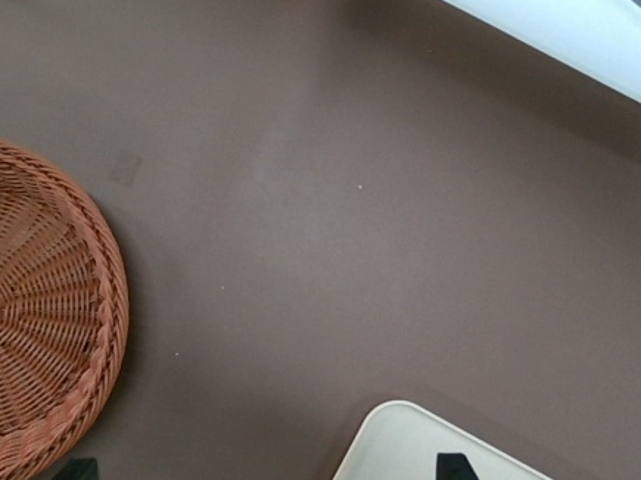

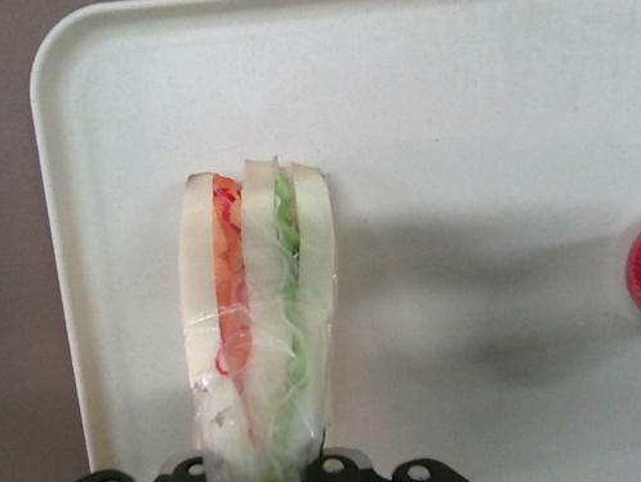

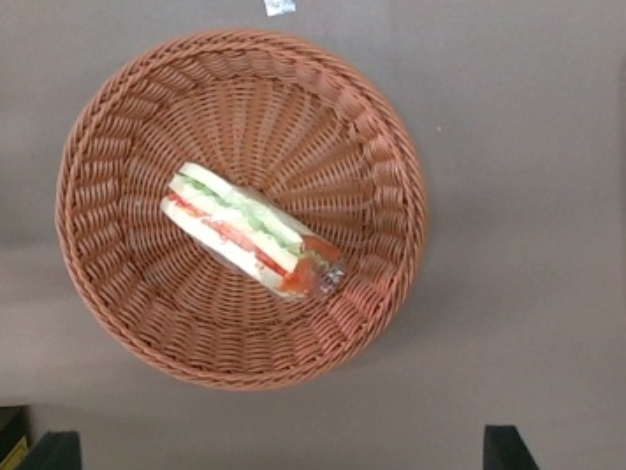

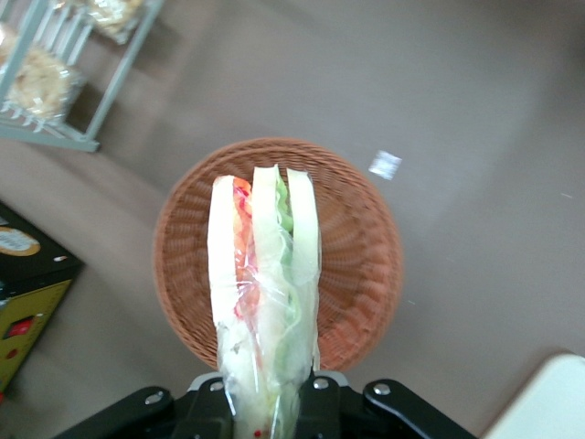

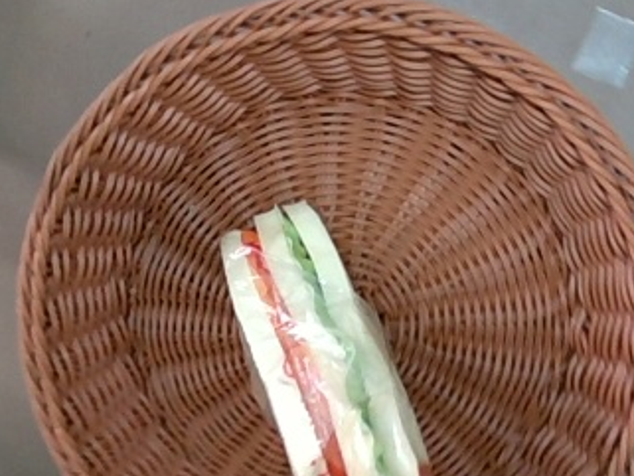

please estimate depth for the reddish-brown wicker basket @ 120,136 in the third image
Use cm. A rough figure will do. about 56cm
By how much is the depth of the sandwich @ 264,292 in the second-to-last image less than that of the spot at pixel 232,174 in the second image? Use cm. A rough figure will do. 8cm
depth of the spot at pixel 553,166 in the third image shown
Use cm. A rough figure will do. about 59cm
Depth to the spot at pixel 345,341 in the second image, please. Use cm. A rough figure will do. about 21cm
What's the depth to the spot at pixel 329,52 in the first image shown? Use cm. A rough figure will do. about 54cm
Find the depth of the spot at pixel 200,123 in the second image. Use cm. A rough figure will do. about 20cm
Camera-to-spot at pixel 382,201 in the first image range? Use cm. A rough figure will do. about 52cm
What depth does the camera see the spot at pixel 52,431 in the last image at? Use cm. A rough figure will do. about 36cm
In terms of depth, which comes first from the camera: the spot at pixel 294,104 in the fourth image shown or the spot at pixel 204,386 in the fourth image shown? the spot at pixel 204,386 in the fourth image shown
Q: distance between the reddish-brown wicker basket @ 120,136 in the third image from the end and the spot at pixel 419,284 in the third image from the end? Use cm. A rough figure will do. about 29cm
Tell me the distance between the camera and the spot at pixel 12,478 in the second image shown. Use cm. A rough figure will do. about 23cm
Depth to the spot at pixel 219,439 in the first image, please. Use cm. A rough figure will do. about 50cm
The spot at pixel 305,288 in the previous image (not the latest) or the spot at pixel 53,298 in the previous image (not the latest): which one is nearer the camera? the spot at pixel 305,288 in the previous image (not the latest)
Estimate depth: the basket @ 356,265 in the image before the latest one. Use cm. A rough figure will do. about 44cm
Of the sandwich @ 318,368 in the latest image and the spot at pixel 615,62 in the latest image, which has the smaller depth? the sandwich @ 318,368 in the latest image
